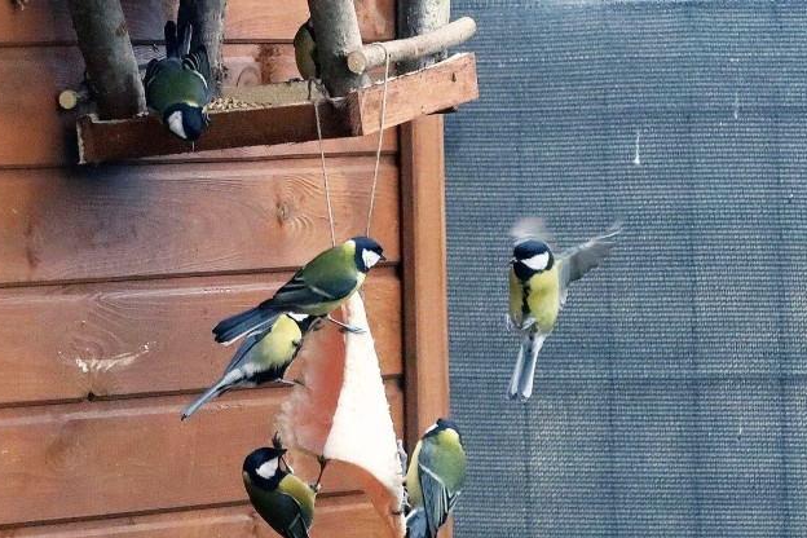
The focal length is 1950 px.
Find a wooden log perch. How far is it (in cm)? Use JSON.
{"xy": [411, 45], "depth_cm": 156.4}
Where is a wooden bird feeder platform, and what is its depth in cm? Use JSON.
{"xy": [287, 115], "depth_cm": 153.3}
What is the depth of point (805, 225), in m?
1.86
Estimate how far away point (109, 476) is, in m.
1.73
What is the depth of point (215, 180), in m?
1.75
